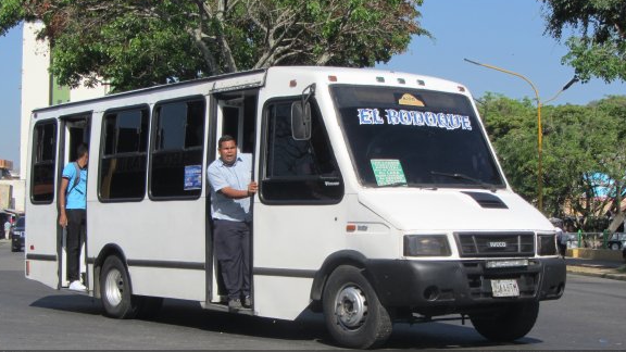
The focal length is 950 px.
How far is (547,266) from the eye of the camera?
8.77 meters

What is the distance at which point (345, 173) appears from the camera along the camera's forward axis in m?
8.71

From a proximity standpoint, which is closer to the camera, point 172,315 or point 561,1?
point 172,315

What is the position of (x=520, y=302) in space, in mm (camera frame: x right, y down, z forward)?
(1895, 1159, 8743)

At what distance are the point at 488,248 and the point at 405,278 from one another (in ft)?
2.85

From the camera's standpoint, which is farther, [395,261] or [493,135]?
[493,135]

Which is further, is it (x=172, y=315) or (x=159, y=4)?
(x=159, y=4)

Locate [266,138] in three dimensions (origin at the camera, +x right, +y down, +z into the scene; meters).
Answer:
(-0.46, -0.38, 9.59)

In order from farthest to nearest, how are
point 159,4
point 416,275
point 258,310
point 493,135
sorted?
point 493,135
point 159,4
point 258,310
point 416,275

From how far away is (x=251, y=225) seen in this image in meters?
9.63

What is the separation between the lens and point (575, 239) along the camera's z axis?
44990mm

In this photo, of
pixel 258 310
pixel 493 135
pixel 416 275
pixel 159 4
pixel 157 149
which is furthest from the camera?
pixel 493 135

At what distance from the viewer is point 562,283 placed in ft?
29.4

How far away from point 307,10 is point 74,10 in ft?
17.7

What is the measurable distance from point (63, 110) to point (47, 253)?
1.95m

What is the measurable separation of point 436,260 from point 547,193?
43641 mm

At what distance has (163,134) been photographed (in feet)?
36.5

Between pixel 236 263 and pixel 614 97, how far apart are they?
180 ft

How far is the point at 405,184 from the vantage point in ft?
28.9

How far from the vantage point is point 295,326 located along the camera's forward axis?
10989mm

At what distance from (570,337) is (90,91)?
5879 cm

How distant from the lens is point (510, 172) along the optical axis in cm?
5259

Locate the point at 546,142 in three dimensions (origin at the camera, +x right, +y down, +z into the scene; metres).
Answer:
(12.42, -1.77, 50.96)
